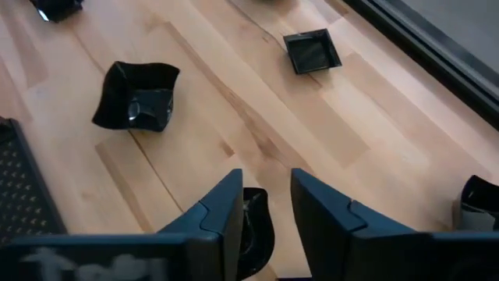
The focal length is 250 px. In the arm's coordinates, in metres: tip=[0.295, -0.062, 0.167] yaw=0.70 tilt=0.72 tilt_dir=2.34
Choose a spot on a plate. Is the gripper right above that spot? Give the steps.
Plate: at (256, 233)
Going straight down, the gripper lands at: (268, 213)
Gap right in the image ≈ -0.013 m
Gap up in the image ≈ -0.020 m
Image right, in the arm's axes = (cos(yaw), sin(yaw)) = (cos(0.70), sin(0.70)) = (0.765, 0.644)
Image up, in the arm's axes = (-sin(yaw), cos(yaw)) = (-0.644, 0.765)
Move = gap right × image right + gap up × image up = -0.013 × (0.765, 0.644) + (-0.020) × (-0.644, 0.765) = (0.003, -0.024) m
Goal = tip + move = (0.295, -0.062) + (0.003, -0.024) = (0.298, -0.086) m
Distance to move = √(0.003² + (-0.024)²) = 0.024 m
Lined up (within 0.02 m)? 0.024 ≥ 0.02, so no
